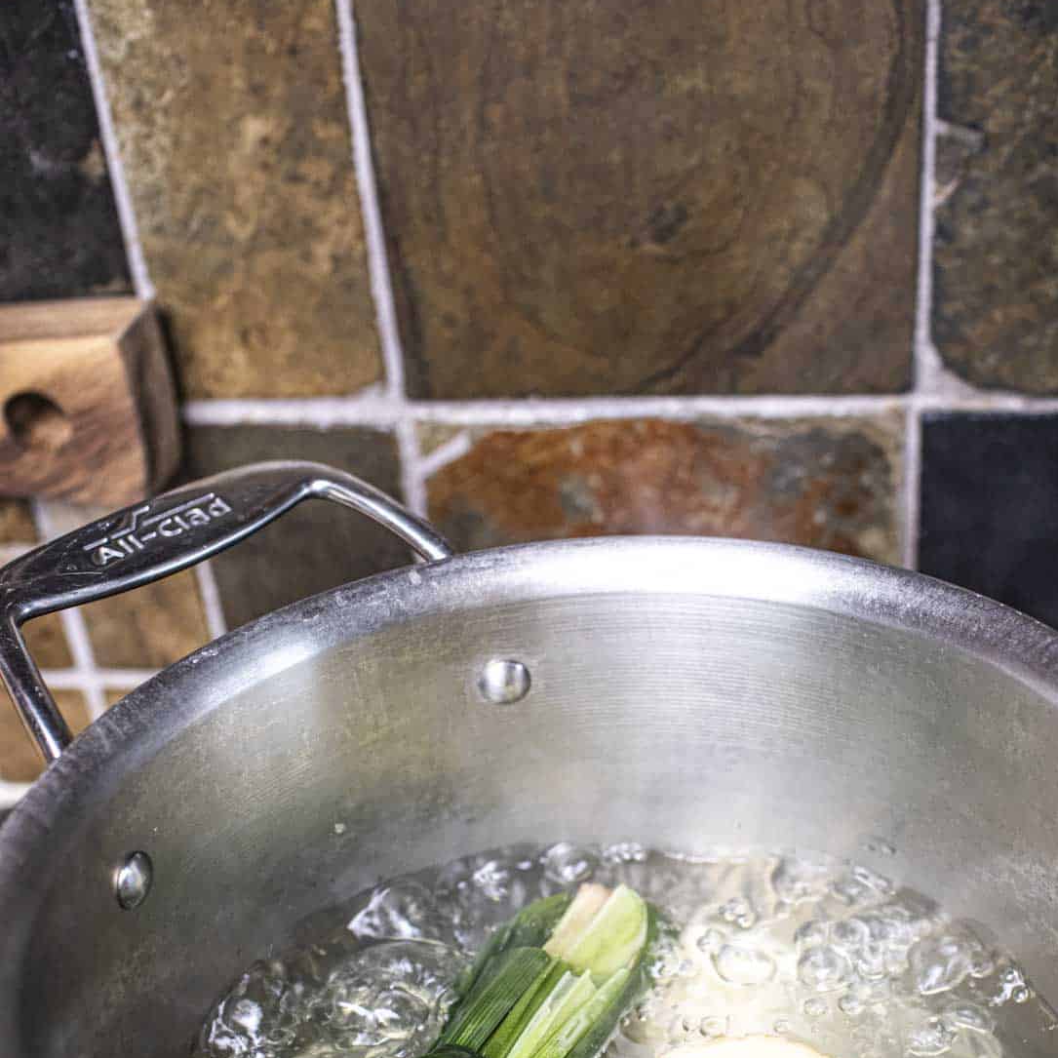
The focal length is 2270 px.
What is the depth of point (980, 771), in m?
0.513
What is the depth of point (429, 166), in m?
0.589
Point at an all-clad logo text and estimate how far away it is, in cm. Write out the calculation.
Pixel: (155, 528)
Endpoints: (88, 554), (225, 500)
Span in pixels = √((225 − 88)² + (554 − 500)²) = 147 px
True span ≈ 3.3 cm
Distance = focal length × true span ÷ span in pixels = 2270 × 3.3 ÷ 147 = 51.0 cm
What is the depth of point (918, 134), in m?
0.567
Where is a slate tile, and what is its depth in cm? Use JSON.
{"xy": [232, 117], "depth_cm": 59.1}
